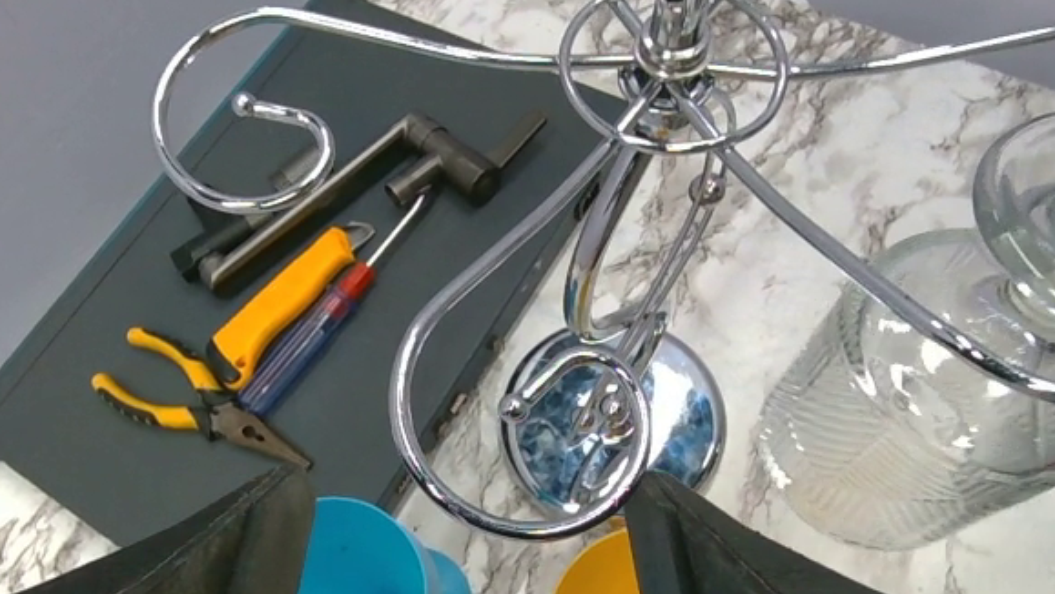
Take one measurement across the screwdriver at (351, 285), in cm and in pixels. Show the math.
True size ≈ 19.2 cm
Edges: (246, 408), (431, 193)
Apparent size = √((431 - 246)² + (408 - 193)²) = 284 px
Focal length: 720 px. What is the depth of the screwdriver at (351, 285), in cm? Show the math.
Depth = focal length × true size / apparent size = 720 × 19.2 / 284 = 48.7 cm
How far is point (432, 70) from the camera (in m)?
0.545
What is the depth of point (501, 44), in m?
0.604
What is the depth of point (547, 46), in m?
0.596
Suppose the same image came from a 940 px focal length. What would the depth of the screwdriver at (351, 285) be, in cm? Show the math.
Depth = focal length × true size / apparent size = 940 × 19.2 / 284 = 63.5 cm
